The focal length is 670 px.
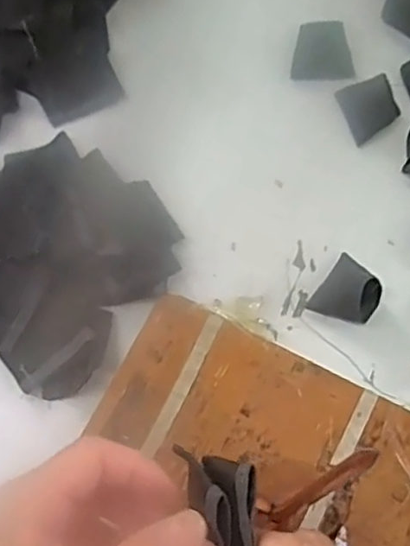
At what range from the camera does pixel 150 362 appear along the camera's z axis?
0.396 metres

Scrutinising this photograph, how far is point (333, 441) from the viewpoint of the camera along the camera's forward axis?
0.379 m

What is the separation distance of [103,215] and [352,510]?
23.0 cm

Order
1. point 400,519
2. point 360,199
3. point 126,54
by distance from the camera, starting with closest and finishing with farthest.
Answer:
point 400,519 → point 360,199 → point 126,54

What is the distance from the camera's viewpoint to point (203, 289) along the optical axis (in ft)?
1.382

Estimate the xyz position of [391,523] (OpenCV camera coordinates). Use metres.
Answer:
(0.104, 0.140, 0.362)

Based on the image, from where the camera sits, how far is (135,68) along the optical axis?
49.3cm

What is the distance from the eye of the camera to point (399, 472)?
372 mm

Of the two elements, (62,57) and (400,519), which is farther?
(62,57)

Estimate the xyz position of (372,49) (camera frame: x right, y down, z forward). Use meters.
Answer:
(0.116, -0.154, 0.483)

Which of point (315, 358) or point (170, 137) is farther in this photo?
point (170, 137)

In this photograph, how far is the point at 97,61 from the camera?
473 mm

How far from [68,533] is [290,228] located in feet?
0.862

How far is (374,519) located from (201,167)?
25.0 centimetres

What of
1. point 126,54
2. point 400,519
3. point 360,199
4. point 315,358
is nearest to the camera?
point 400,519

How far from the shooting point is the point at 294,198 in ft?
1.486

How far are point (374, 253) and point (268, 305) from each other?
7.9 cm

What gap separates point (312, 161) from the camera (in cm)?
46.3

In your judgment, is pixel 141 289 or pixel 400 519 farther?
pixel 141 289

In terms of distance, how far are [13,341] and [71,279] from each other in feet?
0.167

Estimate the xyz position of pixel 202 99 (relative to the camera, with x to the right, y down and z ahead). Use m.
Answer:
(-0.001, -0.121, 0.488)

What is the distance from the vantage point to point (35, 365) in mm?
400
